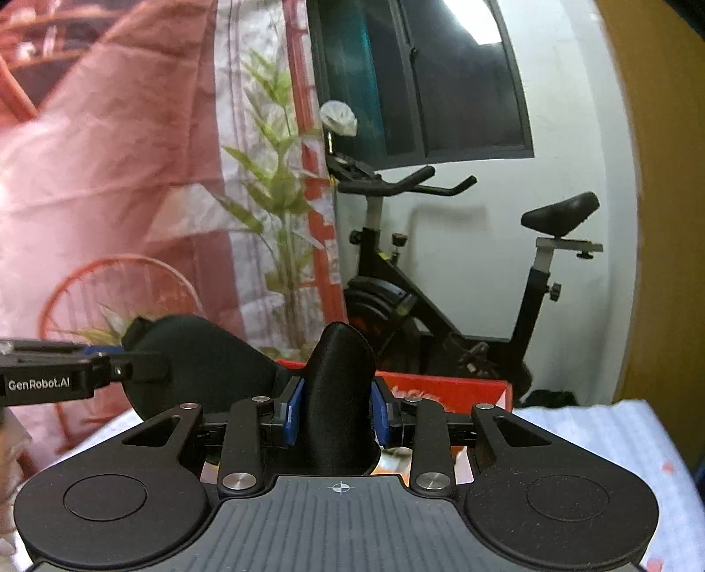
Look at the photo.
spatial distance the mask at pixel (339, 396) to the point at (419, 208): 1.271 m
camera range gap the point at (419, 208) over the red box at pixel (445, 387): 0.926 m
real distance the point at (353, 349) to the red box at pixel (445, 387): 0.242 m
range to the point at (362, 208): 1.218 m
